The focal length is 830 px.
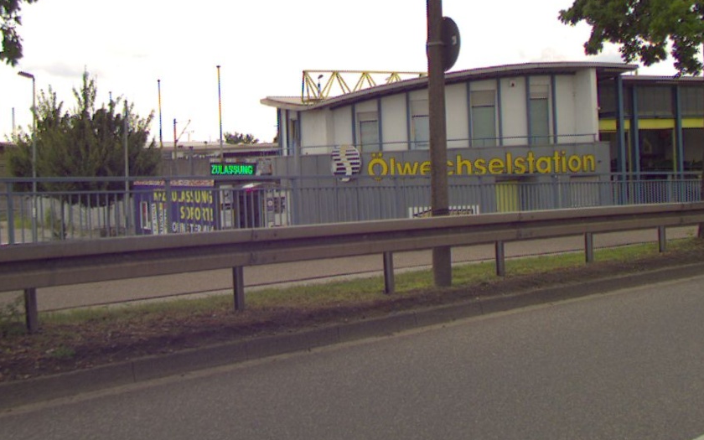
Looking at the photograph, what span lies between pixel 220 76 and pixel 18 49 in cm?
2384

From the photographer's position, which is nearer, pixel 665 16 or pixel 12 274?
pixel 12 274

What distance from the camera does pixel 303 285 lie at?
9172 mm

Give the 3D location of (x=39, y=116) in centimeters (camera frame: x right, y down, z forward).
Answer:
(-1405, -445, 3581)

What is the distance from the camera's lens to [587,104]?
34079 mm

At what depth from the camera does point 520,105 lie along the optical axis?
109ft

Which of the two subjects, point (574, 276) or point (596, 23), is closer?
point (574, 276)

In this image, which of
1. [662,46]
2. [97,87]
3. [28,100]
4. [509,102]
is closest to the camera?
[662,46]

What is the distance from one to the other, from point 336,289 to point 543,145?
970 inches

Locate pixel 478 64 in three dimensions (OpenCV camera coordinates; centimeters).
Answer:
(471, -572, 3223)

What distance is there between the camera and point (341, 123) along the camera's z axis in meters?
34.7

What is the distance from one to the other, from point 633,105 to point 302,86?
15.2m

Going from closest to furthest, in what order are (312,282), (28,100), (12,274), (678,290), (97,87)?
(12,274)
(312,282)
(678,290)
(97,87)
(28,100)

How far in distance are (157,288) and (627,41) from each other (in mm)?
9734

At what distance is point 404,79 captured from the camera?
32468mm

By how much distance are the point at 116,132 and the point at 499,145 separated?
14.5 meters

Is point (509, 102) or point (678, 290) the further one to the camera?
point (509, 102)

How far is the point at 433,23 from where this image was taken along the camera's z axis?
9273mm

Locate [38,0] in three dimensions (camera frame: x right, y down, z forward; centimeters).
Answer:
(-278, -188, 700)

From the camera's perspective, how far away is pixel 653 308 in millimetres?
8806

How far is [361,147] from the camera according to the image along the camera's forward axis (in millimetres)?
34348

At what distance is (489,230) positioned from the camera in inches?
372

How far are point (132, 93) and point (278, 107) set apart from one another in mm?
10247
